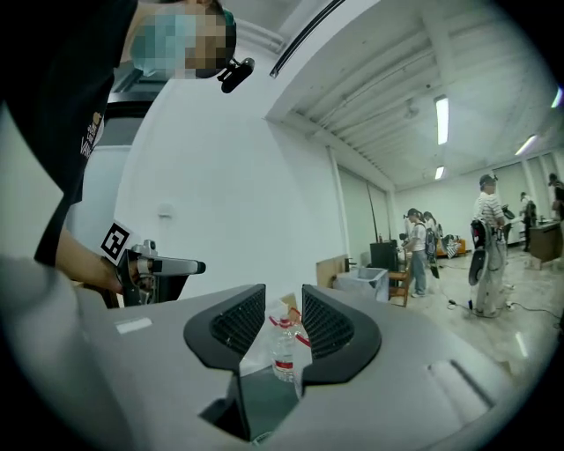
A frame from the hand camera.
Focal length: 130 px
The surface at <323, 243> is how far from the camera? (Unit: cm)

147.5 cm.

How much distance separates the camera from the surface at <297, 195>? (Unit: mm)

1355 mm.

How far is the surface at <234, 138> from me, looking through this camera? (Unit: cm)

104.8 cm.

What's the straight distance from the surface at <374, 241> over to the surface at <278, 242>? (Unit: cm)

271.0 cm.

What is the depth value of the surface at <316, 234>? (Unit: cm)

143.1 cm.

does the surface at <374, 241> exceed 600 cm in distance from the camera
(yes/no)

No.

